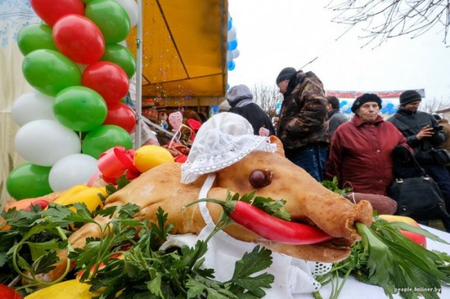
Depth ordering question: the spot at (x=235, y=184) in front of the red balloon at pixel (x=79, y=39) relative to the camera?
yep
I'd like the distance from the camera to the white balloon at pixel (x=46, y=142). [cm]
115.2
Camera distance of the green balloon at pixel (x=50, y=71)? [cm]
116.4
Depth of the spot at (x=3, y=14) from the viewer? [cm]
160.4
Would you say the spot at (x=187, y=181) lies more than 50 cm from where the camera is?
yep
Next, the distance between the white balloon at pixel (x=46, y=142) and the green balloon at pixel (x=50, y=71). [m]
0.240
